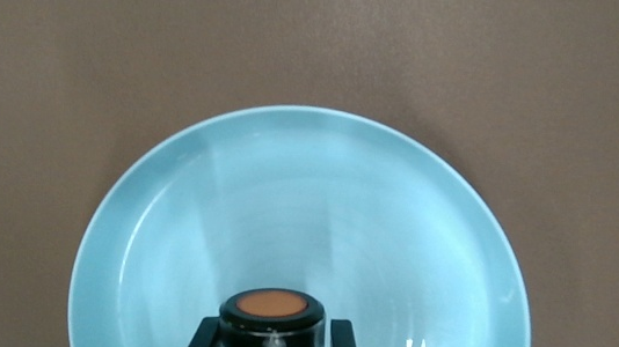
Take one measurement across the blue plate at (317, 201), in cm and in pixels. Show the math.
True size ≈ 17.2 cm
Edge pixels: (82, 241), (518, 268)
Size in pixels = sqrt((518 - 82)^2 + (268 - 241)^2) = 437 px
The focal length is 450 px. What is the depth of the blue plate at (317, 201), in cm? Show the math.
Distance = focal length * true size / size in pixels = 450 * 17.2 / 437 = 17.7 cm
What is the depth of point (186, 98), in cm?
19.0
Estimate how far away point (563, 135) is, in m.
0.179
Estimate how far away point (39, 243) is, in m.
0.203
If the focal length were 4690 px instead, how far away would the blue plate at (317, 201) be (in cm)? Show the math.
Distance = focal length * true size / size in pixels = 4690 * 17.2 / 437 = 184.6 cm
